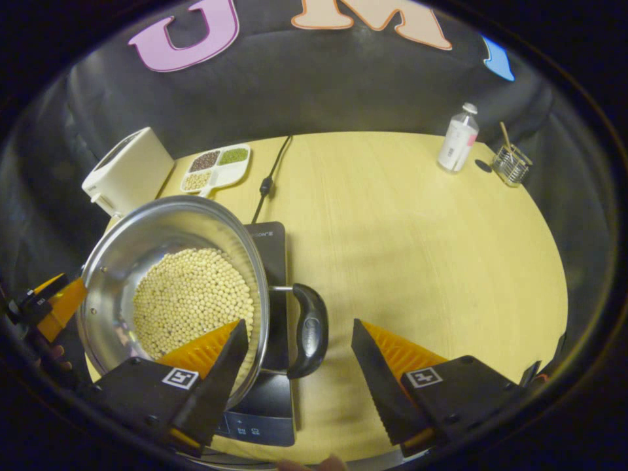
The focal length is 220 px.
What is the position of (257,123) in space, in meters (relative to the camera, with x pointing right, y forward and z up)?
(-0.134, 0.436, 0.316)

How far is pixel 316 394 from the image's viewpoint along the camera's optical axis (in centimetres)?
19.5

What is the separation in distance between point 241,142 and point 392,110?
0.404 m

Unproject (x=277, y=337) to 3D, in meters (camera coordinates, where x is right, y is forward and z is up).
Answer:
(-0.036, 0.186, -0.117)

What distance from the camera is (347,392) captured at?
0.639ft

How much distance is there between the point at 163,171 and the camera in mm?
408

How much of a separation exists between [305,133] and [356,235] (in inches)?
13.86

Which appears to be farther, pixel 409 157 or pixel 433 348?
pixel 409 157

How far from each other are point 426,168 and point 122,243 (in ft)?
1.892

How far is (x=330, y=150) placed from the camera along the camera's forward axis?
0.441m

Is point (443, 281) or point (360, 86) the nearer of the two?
point (443, 281)

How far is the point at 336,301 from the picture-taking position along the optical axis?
269mm

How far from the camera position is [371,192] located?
36.7 centimetres

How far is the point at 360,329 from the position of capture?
0.139m

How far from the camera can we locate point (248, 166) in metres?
0.426

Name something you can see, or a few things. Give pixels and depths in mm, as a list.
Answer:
- induction cooktop [267,248]: 245 mm

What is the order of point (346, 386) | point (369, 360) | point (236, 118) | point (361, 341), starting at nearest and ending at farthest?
point (369, 360), point (361, 341), point (346, 386), point (236, 118)

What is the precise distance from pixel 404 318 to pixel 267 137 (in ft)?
1.765
